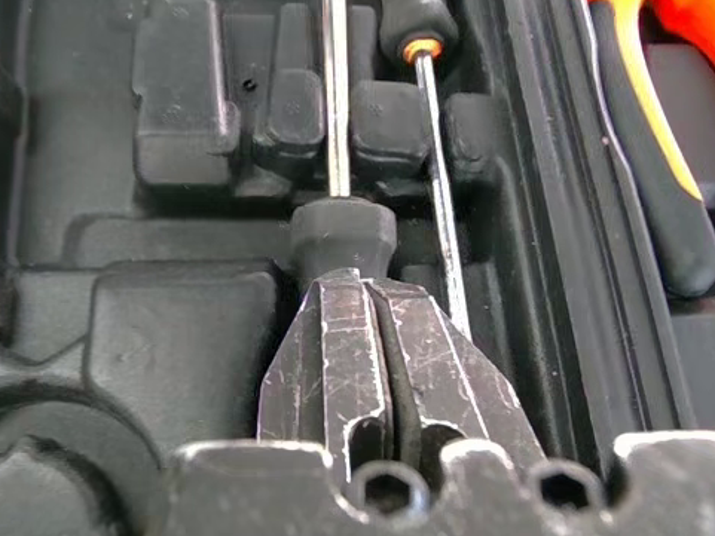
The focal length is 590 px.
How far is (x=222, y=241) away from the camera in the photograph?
0.14 meters

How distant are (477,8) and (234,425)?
12.0 cm

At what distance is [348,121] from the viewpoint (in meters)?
0.14

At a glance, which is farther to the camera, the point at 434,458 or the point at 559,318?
the point at 559,318

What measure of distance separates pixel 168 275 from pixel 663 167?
107 millimetres

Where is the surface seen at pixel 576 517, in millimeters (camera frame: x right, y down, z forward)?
(18, 20, 48)

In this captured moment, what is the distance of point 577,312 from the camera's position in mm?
114

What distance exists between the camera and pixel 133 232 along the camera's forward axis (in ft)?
0.44

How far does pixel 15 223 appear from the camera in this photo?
0.424 ft

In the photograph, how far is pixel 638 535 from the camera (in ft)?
0.15

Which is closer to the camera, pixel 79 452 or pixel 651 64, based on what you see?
pixel 79 452

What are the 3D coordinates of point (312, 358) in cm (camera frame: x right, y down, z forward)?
(-0.6, 1.1, 7.2)

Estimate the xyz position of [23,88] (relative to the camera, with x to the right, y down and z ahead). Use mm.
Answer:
(-85, -46, 143)

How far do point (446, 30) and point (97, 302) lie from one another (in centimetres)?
10.5

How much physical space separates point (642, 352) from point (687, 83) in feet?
0.28

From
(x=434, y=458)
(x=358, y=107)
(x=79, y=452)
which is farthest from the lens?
(x=358, y=107)

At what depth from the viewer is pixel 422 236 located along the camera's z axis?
138 millimetres

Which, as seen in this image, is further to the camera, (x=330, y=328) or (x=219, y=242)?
(x=219, y=242)

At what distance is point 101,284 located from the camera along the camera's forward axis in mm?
112

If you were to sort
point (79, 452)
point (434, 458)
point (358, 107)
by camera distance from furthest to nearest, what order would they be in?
point (358, 107)
point (79, 452)
point (434, 458)

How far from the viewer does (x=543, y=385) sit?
0.12 meters

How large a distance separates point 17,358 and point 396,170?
0.09m

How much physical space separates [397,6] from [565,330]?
92mm
